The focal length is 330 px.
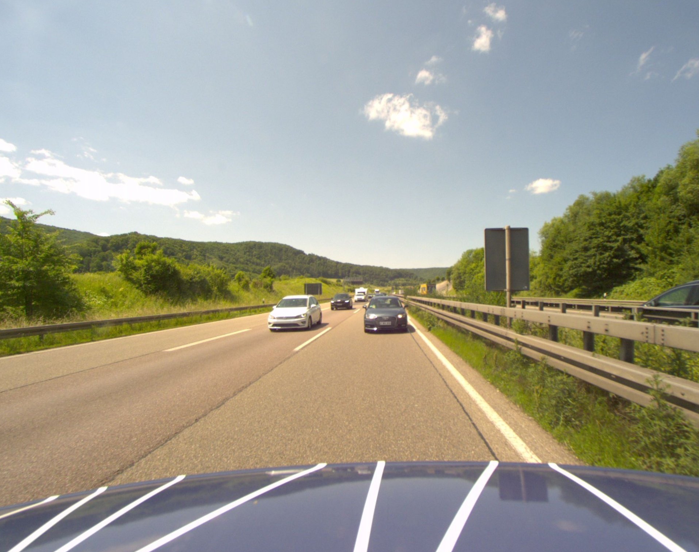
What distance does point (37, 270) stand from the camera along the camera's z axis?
57.0ft

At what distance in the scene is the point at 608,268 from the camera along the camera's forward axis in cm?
3377

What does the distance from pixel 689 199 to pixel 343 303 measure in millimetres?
33700

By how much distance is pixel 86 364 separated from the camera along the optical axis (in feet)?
31.0

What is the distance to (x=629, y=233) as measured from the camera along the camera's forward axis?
3193 centimetres

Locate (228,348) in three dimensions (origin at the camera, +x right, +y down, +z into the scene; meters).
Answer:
(-3.84, 2.40, 11.20)

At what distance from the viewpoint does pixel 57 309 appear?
763 inches

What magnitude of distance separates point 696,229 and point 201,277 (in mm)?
43887

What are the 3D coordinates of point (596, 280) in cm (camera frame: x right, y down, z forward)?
(2938, 54, 3654)

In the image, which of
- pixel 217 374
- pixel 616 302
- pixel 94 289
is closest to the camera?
pixel 217 374

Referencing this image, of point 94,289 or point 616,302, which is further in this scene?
point 616,302

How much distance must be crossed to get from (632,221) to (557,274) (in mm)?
13772

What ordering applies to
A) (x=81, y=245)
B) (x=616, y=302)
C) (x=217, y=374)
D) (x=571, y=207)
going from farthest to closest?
(x=571, y=207), (x=616, y=302), (x=81, y=245), (x=217, y=374)

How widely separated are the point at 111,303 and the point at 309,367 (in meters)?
21.2

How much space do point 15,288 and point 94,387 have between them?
14112mm

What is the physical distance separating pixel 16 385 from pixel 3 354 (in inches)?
193

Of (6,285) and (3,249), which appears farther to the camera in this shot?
(3,249)

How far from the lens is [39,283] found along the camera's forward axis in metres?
18.0

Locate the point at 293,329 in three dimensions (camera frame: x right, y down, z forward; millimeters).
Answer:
(-2223, 2288, 14159)

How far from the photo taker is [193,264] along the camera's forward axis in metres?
33.5

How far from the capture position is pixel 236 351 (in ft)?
34.2

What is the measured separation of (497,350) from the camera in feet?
20.9

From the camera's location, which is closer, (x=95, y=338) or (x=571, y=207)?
(x=95, y=338)
